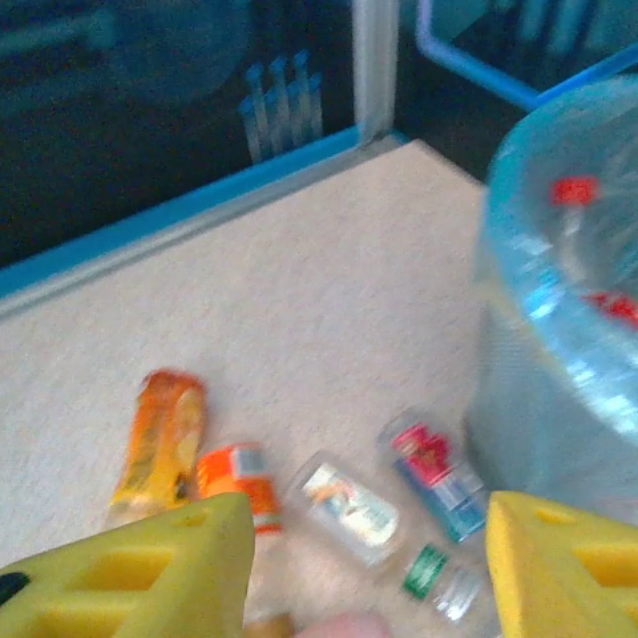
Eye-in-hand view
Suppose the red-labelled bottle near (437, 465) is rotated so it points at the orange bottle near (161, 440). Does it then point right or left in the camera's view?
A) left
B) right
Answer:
A
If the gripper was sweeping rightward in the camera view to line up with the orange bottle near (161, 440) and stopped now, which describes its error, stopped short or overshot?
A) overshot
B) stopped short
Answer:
A
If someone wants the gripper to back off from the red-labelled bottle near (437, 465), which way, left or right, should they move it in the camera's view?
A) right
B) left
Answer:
B
